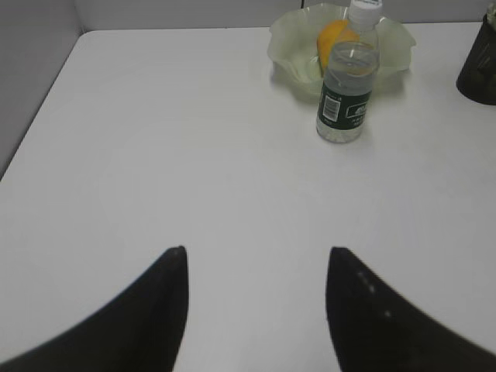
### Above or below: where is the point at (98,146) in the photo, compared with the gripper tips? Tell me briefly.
The point at (98,146) appears above the gripper tips in the photo.

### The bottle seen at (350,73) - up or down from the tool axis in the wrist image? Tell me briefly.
That's a move up.

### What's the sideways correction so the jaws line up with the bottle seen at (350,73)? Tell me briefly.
For the bottle seen at (350,73): 0.106 metres to the right.

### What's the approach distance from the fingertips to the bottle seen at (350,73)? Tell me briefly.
Still 0.327 metres.

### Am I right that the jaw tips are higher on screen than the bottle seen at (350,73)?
No.

